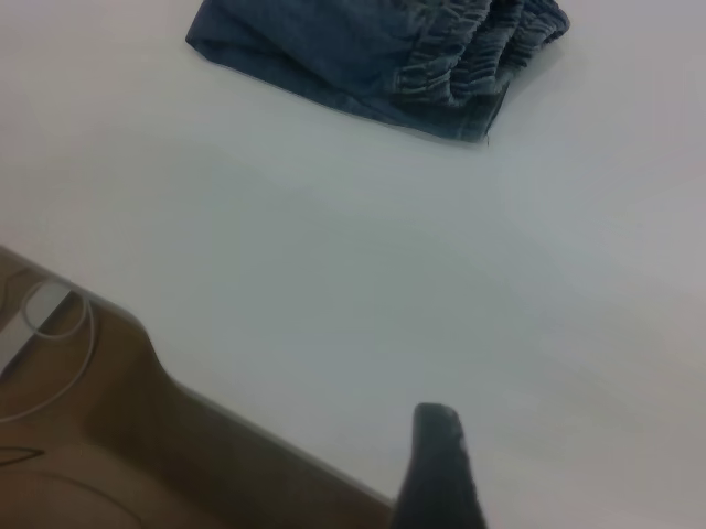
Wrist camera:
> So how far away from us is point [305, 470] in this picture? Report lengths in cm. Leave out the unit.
41.2
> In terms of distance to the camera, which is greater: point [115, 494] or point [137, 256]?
point [115, 494]
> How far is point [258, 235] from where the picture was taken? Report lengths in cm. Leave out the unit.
48.0
